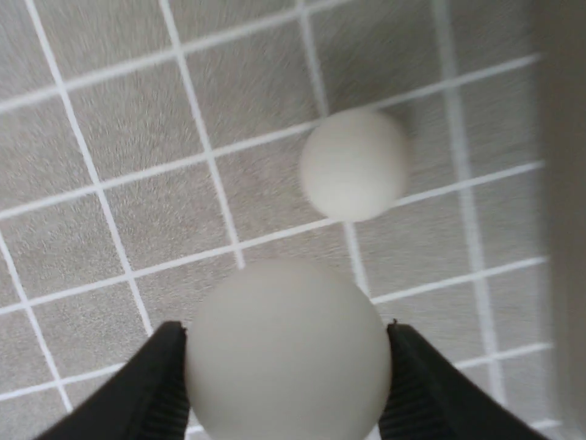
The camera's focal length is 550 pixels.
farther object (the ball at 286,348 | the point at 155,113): the point at 155,113
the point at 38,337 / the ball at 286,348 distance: 18.6 cm
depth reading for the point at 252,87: 21.6 cm
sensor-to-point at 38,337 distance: 24.4 cm
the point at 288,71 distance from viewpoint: 21.5 cm
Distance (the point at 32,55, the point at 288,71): 10.0 cm
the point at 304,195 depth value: 22.8 cm
